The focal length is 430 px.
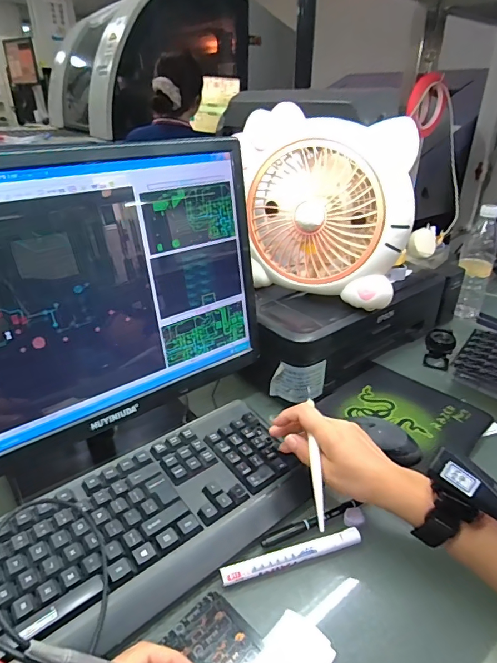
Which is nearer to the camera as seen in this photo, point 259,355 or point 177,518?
point 177,518

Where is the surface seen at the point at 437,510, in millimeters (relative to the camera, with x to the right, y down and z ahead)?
(173, 164, 389)

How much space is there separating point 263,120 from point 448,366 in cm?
50.2

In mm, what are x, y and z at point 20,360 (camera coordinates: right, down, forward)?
(-352, 44, 661)

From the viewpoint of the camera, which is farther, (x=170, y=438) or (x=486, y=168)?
(x=486, y=168)

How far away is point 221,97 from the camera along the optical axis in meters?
2.248

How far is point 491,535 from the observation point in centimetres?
37.8

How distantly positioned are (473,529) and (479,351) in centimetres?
39.3

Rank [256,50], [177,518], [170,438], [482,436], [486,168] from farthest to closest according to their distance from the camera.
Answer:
[256,50]
[486,168]
[482,436]
[170,438]
[177,518]

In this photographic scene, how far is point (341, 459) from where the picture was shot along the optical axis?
0.425m

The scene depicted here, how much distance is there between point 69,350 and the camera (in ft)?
2.334

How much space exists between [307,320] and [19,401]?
46.3 centimetres

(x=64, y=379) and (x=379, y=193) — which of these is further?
(x=64, y=379)

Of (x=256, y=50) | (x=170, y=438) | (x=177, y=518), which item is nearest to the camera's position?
(x=177, y=518)

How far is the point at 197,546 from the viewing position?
0.415 meters

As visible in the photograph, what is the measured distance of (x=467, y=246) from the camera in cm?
88.2

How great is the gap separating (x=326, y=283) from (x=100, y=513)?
1.383 ft

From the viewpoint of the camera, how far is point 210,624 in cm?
36.0

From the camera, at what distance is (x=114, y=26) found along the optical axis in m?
2.209

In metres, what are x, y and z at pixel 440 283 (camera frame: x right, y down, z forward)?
(0.358, -0.090, 0.788)

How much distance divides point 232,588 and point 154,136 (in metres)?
1.625

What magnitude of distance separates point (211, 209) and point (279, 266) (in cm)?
17.0

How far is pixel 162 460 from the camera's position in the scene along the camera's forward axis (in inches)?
18.95
